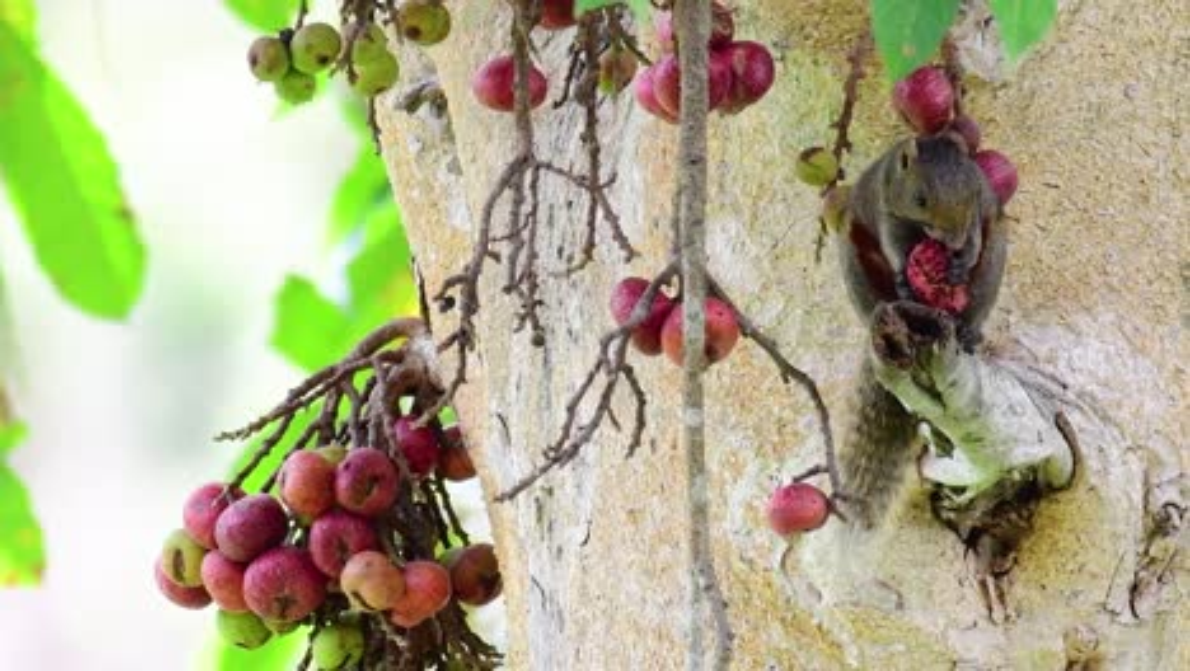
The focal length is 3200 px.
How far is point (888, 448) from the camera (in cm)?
147.0
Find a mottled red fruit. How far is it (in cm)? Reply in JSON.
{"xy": [283, 585], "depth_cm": 161.0}
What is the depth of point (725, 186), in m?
1.584
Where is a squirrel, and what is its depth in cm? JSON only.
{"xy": [875, 275], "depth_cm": 149.1}
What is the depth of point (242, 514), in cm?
163.1
